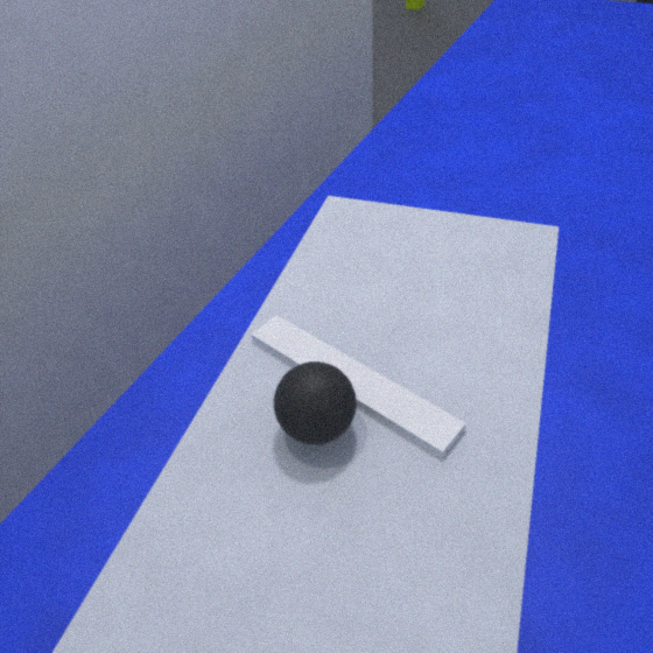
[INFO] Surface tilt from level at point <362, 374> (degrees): 0
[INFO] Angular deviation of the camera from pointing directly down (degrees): 46
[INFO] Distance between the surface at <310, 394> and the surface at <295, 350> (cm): 11.4
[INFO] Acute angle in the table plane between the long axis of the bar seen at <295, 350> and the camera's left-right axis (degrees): 40
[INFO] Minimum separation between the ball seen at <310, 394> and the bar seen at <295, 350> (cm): 1.2
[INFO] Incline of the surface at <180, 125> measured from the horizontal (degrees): 90
